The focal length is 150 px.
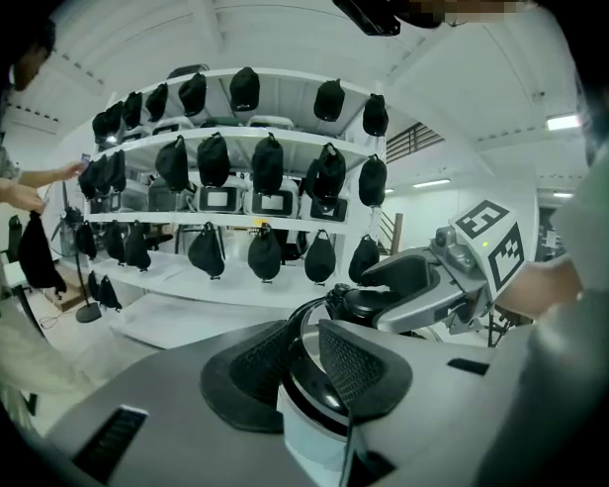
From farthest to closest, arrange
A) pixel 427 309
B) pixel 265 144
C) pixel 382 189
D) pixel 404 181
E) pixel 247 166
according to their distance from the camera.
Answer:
1. pixel 404 181
2. pixel 247 166
3. pixel 382 189
4. pixel 265 144
5. pixel 427 309

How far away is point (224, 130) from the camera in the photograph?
557 mm

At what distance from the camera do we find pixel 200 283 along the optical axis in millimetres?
738

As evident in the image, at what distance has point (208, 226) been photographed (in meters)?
0.60

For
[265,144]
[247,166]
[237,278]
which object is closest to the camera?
[265,144]

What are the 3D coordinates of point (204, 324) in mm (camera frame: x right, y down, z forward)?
(-800, 641, 972)

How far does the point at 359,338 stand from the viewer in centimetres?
7.2

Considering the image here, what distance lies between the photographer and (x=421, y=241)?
3644 millimetres

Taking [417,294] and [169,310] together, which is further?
[169,310]

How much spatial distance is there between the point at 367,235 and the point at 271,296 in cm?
59.6

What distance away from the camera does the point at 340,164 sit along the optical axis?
0.59 metres

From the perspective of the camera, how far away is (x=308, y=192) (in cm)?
64.1

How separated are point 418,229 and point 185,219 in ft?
16.39

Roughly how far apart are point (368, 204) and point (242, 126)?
0.92 m

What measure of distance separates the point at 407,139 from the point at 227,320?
5205 millimetres

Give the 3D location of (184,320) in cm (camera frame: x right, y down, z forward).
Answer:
(-98.5, 62.5, 94.6)

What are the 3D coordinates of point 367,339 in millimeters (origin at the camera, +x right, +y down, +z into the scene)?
(34, 52, 70)

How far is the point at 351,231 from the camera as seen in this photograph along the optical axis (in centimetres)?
73.2

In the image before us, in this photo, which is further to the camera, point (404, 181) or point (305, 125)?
point (404, 181)

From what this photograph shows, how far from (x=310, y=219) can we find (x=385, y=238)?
395.5cm

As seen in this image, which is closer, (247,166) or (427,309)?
(427,309)

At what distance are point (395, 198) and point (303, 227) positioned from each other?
5210 mm

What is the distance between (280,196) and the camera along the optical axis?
83.8 centimetres
